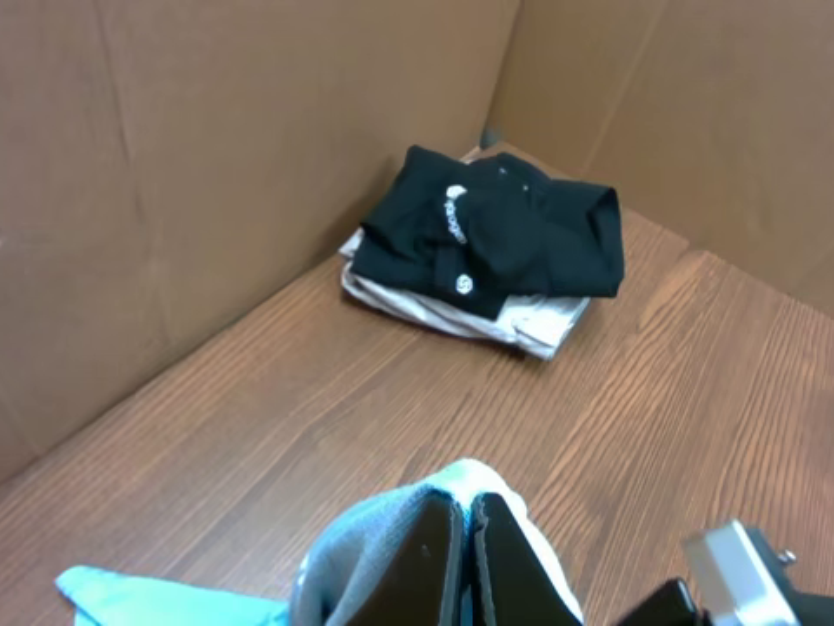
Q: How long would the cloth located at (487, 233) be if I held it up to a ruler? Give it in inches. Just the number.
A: 11.4
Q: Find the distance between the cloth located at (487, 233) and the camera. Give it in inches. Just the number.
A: 23.8
